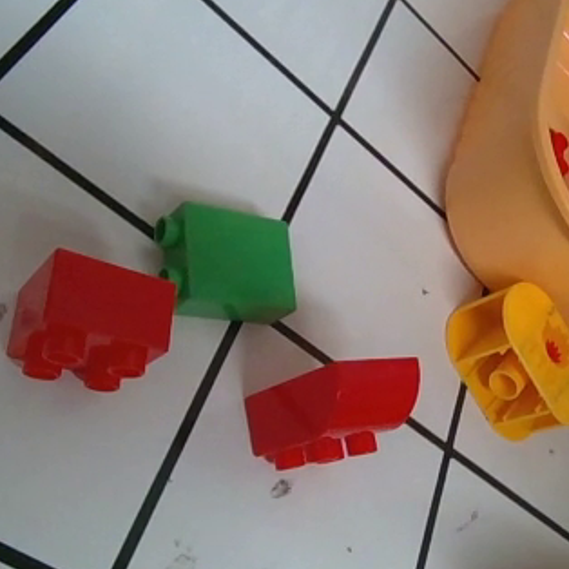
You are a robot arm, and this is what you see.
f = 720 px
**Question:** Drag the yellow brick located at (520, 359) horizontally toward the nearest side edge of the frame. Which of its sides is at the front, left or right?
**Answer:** right

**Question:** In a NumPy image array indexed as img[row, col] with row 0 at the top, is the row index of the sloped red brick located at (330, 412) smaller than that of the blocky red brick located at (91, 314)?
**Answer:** no

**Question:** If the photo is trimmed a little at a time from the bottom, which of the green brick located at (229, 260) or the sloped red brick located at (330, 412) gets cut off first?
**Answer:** the sloped red brick

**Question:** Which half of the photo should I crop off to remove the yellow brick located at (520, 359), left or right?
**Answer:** right

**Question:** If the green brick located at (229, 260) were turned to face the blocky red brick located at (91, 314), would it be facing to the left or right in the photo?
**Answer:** left

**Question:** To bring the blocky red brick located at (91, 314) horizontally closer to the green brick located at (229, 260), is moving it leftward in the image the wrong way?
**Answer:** yes

